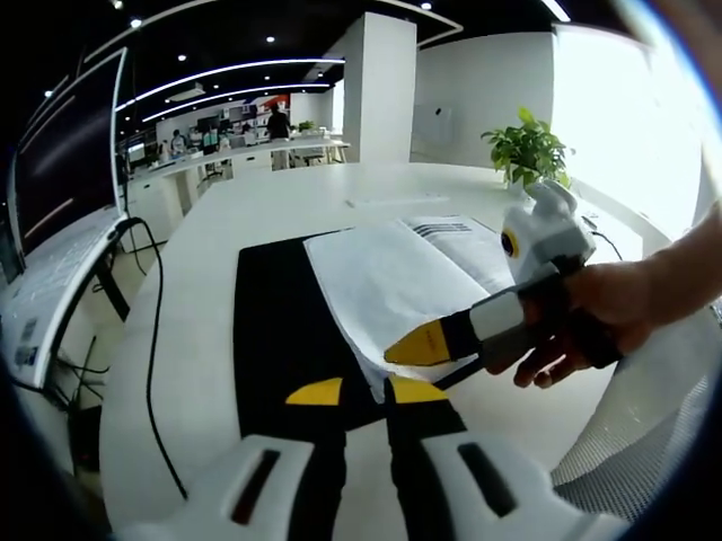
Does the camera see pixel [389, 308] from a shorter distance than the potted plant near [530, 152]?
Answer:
Yes.
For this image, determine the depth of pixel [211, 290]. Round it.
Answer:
28 centimetres.
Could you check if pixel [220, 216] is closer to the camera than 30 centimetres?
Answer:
No.
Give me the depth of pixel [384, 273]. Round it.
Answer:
31 centimetres.
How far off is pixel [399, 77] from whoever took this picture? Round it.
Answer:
224 centimetres.
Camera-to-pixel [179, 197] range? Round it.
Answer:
225 centimetres.
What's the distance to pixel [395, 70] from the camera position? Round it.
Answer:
215 centimetres.
